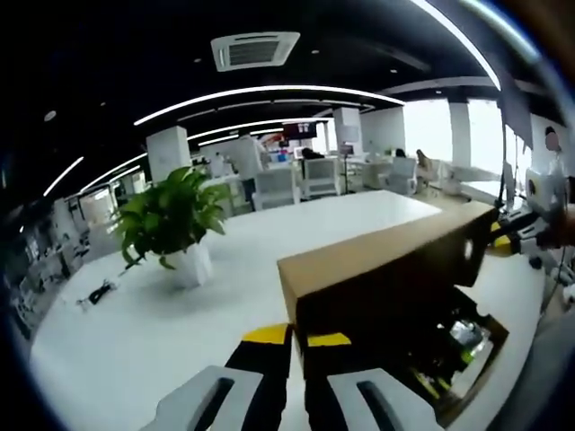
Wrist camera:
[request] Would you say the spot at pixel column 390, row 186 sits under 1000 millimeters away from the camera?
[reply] No.
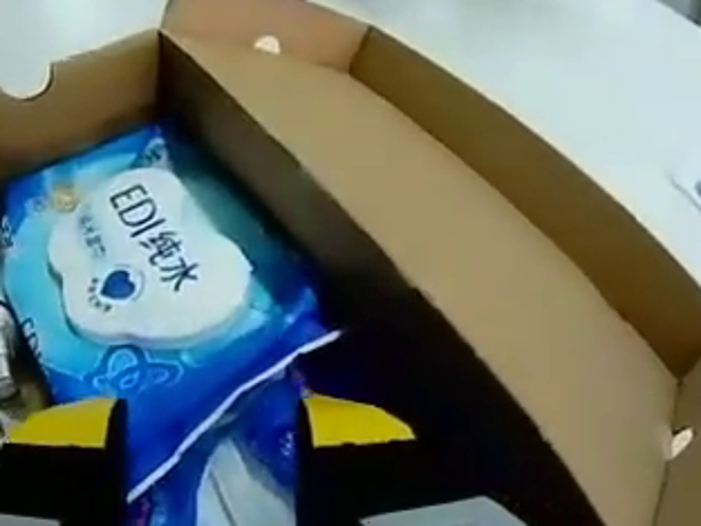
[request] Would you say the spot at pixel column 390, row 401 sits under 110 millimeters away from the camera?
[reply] No.
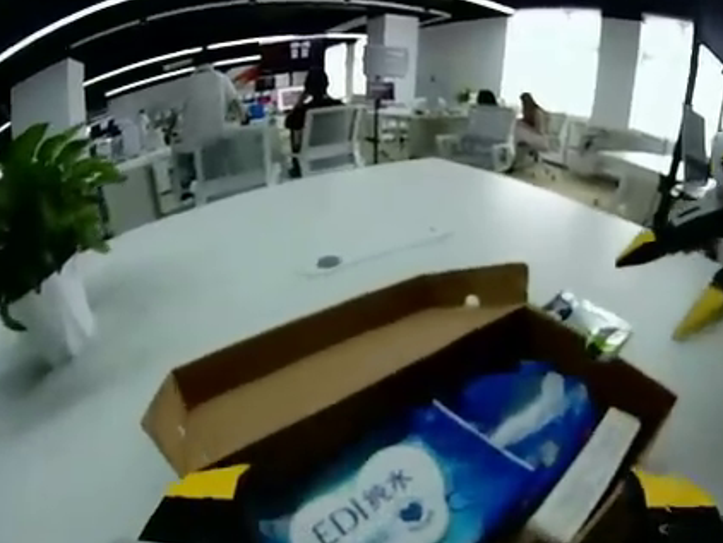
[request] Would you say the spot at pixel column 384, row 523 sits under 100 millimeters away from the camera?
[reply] No.
